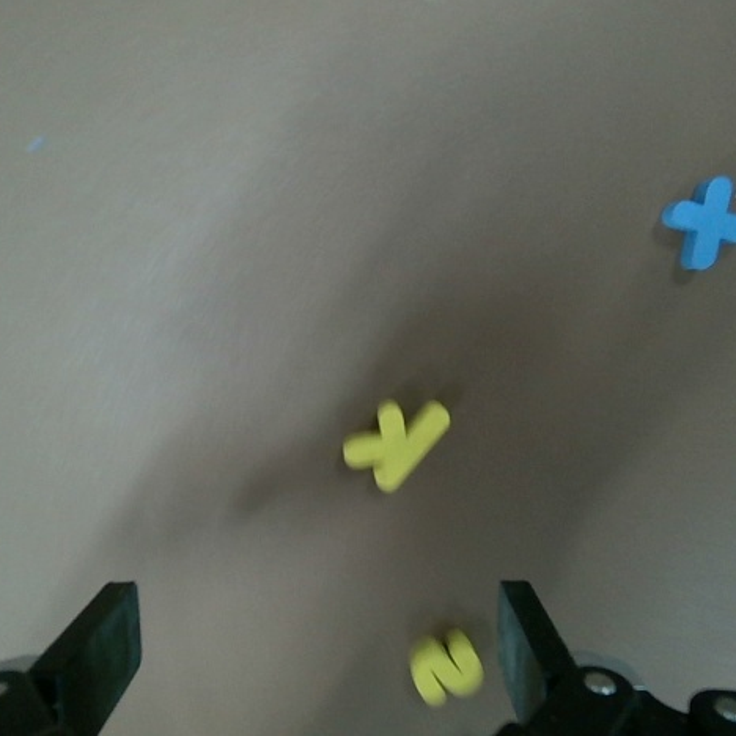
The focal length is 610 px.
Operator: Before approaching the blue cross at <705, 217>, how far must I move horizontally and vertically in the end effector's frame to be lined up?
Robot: It's 12.8 cm right and 10.8 cm up in the gripper's frame.
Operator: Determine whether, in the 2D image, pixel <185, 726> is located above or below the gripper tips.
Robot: Pixel <185, 726> appears below the gripper tips in the 2D image.
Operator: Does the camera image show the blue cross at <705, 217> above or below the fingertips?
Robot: The blue cross at <705, 217> appears above the fingertips in the camera image.
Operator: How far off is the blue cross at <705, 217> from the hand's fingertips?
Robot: Looks like 17.5 cm.
